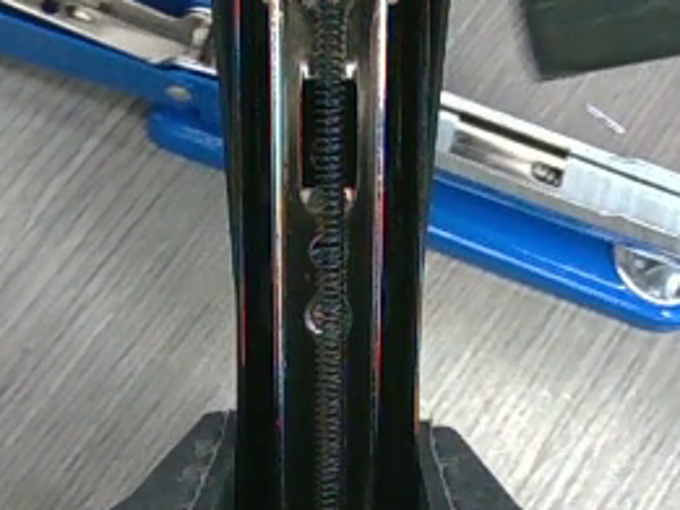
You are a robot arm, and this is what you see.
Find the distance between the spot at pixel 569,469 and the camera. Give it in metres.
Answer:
0.252
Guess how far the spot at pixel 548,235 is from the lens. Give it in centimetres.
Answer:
25.7
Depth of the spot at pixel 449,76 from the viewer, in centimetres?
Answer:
27.3
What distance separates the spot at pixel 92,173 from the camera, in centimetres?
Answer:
24.6
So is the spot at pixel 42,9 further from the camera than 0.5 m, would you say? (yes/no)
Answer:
no
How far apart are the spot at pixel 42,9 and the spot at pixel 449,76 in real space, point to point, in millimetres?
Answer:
104
